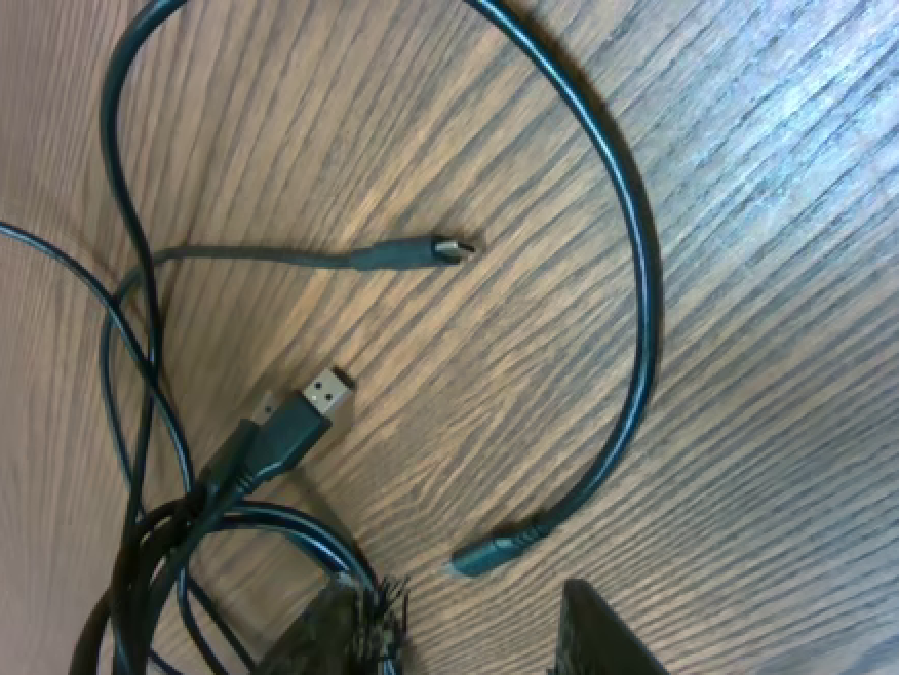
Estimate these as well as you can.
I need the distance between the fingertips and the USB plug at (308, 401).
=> approx 13.7 centimeters
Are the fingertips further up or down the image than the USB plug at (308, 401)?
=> down
